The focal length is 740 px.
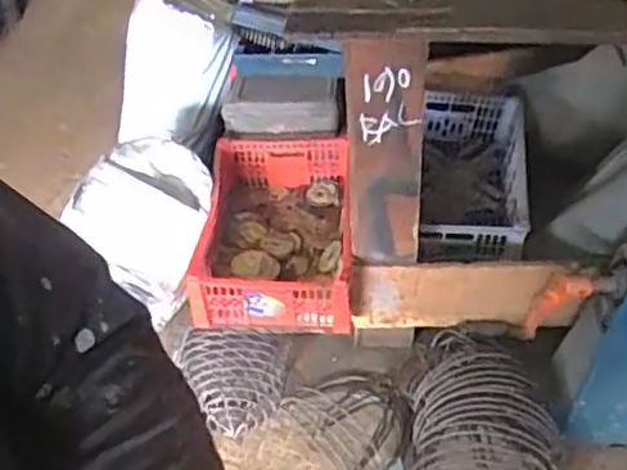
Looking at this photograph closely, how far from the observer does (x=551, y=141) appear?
1.960 metres

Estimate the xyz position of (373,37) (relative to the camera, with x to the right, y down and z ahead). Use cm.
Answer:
(8.4, -27.9, 104.7)

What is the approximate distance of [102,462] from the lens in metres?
0.317

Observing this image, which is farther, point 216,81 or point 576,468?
point 216,81

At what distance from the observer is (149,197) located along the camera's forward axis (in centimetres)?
147.2

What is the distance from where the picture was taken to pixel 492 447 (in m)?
1.293

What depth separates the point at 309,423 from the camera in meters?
1.392

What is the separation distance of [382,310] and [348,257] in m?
0.161

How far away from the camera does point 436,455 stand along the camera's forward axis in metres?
1.320

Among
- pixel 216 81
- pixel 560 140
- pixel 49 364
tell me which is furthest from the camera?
pixel 560 140

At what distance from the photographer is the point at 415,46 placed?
1.068 metres

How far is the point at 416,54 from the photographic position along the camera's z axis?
1082 millimetres

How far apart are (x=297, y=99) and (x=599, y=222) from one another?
747 mm

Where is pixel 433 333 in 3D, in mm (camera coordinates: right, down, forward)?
(250, 205, 1551)

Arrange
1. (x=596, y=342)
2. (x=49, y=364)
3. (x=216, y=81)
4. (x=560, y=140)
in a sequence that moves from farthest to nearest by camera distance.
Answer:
(x=560, y=140) → (x=216, y=81) → (x=596, y=342) → (x=49, y=364)

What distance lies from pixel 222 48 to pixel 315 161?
1.072 ft

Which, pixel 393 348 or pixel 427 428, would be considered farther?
pixel 393 348

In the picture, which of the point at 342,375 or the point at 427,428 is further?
the point at 342,375

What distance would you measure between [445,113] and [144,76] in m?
0.704

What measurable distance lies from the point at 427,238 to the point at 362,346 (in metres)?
0.270

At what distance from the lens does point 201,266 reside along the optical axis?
1.431m

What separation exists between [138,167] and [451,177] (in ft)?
2.319

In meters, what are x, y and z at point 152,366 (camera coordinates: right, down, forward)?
(-0.077, 0.063, 0.349)
